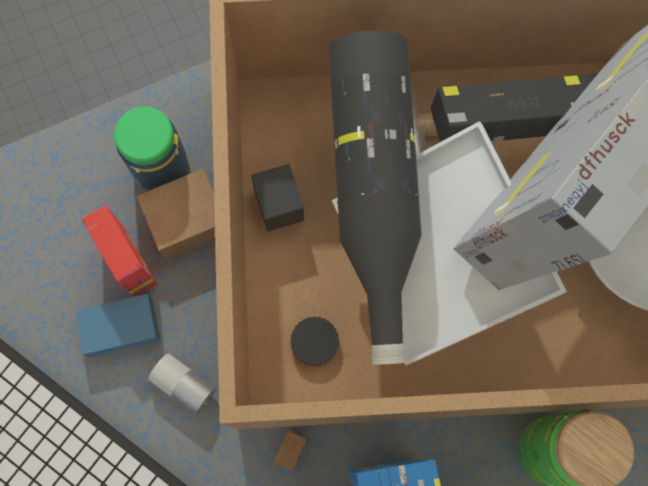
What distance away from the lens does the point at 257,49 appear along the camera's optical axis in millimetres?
882

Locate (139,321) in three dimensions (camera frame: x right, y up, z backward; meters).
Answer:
(-0.188, -0.080, -0.855)

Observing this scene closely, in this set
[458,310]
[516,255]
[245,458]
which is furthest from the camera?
[245,458]

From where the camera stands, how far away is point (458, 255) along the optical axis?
79.0 centimetres

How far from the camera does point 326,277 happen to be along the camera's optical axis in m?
0.90

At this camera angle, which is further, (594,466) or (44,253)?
(44,253)

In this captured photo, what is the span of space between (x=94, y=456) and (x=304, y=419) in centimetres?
24.6

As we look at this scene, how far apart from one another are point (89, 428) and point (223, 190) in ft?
0.95

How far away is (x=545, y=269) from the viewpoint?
2.187 feet

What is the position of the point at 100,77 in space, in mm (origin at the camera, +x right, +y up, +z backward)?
(-523, 387, -1959)

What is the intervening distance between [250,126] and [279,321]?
0.726 feet

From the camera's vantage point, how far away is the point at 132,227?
0.91 meters

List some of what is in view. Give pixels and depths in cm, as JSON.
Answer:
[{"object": "cap", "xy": [314, 341], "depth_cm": 86.4}, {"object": "block", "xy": [117, 326], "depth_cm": 85.4}]

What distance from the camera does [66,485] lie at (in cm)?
82.7

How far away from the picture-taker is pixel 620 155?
0.59 metres

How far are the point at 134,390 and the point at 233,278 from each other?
0.21 m

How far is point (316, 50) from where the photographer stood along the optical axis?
2.928ft

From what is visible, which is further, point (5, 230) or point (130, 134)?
point (5, 230)
